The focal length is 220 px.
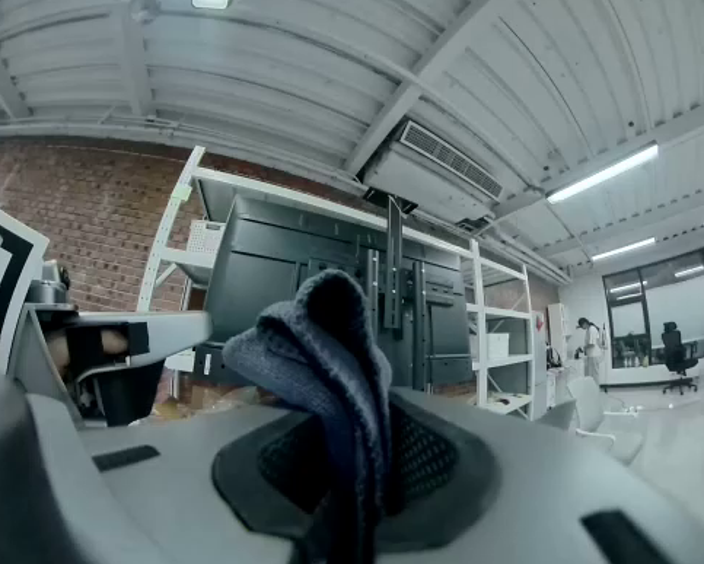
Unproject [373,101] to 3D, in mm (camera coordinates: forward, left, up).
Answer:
(1428, -160, 1404)

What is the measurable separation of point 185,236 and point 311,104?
141.3cm

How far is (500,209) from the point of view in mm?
2291

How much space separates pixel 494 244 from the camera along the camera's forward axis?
253.6 centimetres

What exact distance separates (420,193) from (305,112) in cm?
125.7

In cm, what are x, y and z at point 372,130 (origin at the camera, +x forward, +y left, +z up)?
(156.2, -15.7, 121.5)

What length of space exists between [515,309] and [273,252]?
229.6cm

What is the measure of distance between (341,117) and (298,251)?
4.858 ft

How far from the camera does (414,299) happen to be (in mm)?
832

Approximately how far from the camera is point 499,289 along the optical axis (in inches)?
87.37

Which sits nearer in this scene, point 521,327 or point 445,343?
point 445,343

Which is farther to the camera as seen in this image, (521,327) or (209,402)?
(521,327)

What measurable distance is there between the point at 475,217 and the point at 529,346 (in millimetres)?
1486

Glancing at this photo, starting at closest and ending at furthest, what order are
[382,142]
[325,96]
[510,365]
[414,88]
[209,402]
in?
1. [209,402]
2. [414,88]
3. [325,96]
4. [382,142]
5. [510,365]

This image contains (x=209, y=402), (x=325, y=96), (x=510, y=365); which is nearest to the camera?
(x=209, y=402)

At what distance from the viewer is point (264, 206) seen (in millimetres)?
843

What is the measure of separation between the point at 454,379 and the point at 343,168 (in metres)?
2.042

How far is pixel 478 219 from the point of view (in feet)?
7.424

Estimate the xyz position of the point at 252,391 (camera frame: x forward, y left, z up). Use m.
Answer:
(0.937, 0.471, -0.516)

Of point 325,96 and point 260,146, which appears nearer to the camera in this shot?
point 325,96

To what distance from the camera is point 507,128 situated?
1.377 m

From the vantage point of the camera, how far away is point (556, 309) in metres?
3.065

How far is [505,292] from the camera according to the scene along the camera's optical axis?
2.178 metres
